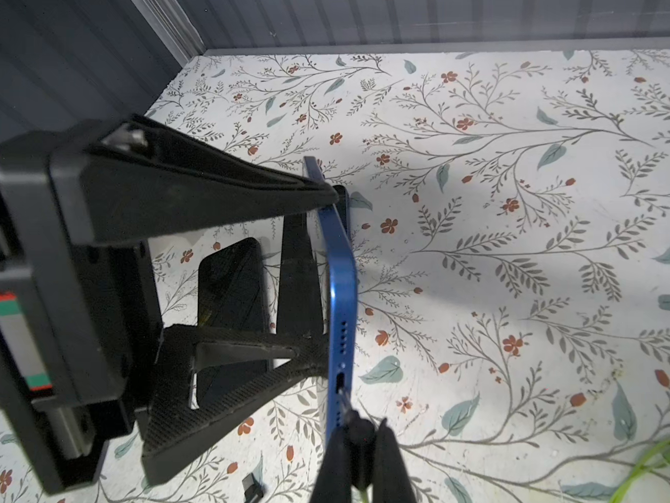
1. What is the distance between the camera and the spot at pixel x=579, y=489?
It's 0.182 metres away.
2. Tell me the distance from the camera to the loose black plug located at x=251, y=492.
It's about 0.250 metres away.
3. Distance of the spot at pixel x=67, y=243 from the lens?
The camera is 0.087 metres from the spot at pixel x=67, y=243.
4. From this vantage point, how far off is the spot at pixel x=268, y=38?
Depth: 0.593 metres.
